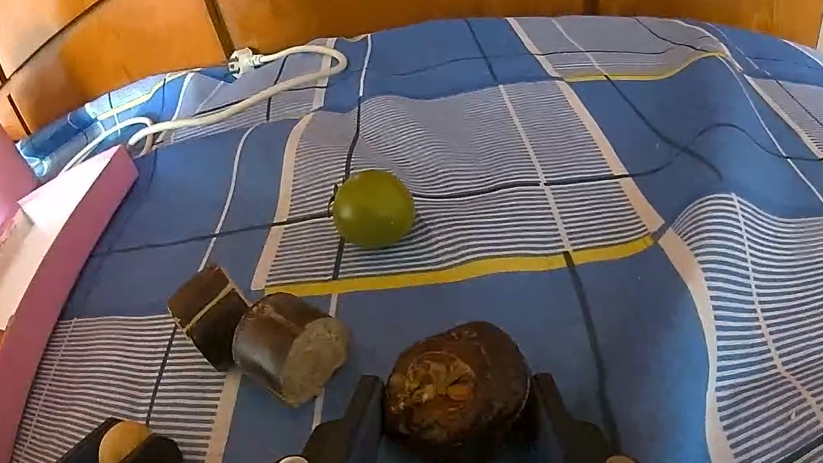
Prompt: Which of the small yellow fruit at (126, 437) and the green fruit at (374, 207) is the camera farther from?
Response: green fruit

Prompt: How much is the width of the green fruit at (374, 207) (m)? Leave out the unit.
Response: 0.032

